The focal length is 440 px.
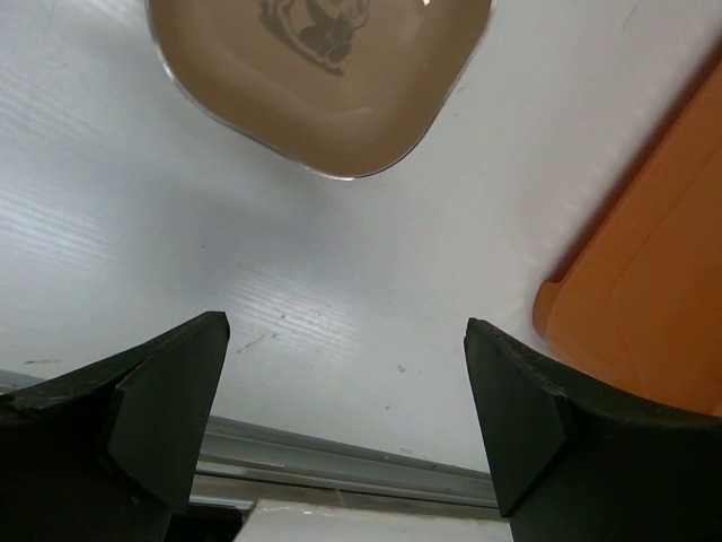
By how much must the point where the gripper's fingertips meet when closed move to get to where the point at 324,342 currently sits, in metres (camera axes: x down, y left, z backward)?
(0.031, 0.020, -0.167)

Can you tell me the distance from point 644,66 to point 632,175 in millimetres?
84

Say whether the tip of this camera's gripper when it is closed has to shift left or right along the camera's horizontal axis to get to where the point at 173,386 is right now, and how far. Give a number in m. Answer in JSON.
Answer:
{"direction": "left", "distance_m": 0.040}

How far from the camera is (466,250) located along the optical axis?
1.074 ft

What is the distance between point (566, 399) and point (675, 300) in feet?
0.864

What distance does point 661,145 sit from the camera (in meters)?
0.331

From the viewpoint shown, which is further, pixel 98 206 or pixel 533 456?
pixel 98 206

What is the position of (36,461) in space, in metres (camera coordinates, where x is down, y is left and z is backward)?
(0.027, 0.048, -0.064)

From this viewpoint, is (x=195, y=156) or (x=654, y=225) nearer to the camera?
(x=195, y=156)

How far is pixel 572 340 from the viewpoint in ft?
1.132

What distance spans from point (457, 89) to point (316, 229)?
0.121 m

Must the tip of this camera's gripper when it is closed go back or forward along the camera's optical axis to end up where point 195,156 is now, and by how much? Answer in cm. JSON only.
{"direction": "forward", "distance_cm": 7.9}

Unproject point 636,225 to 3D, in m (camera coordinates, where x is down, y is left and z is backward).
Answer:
(-0.036, -0.202, -0.321)

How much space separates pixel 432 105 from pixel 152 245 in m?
0.168

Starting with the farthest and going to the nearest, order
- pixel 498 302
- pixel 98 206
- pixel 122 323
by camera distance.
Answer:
pixel 498 302 → pixel 122 323 → pixel 98 206

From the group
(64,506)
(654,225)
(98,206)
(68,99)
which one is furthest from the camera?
(654,225)

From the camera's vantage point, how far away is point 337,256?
0.948ft

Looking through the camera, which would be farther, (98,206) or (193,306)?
(193,306)

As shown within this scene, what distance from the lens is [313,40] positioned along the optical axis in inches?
8.77

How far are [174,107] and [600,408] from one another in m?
0.220

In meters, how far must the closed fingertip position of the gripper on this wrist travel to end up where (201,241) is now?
0.136

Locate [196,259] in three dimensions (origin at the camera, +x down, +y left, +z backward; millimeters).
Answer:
(-9, 94, -254)

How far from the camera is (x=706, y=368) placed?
0.842 ft

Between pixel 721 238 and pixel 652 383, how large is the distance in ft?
0.326

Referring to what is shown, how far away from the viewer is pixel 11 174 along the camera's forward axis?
203 millimetres

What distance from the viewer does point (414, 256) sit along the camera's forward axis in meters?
0.313

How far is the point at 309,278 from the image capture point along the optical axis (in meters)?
0.288
